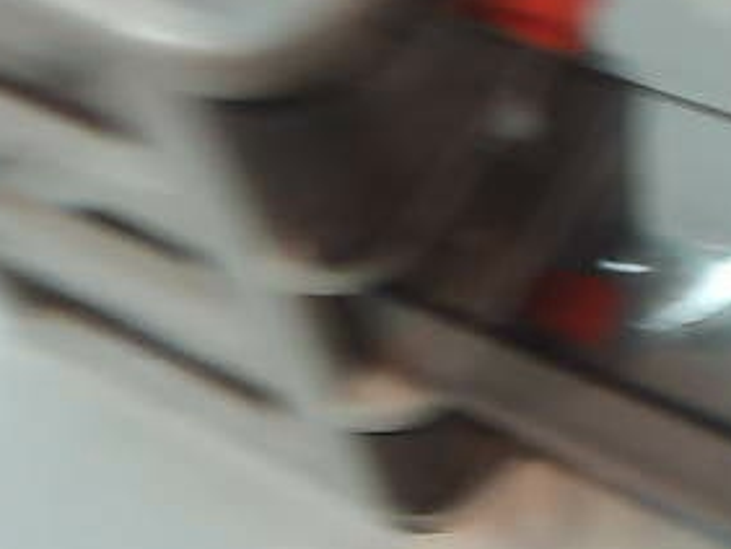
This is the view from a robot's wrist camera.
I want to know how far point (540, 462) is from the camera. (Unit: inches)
Roughly 12.1 in.

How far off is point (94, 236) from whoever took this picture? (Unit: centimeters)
Roughly 28.6 cm.

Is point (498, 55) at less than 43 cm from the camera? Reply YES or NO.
YES.

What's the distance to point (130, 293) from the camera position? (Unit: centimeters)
Roughly 28.7 cm.

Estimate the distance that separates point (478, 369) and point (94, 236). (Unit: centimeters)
Roughly 10.0 cm.

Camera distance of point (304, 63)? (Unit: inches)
Roughly 7.5 in.

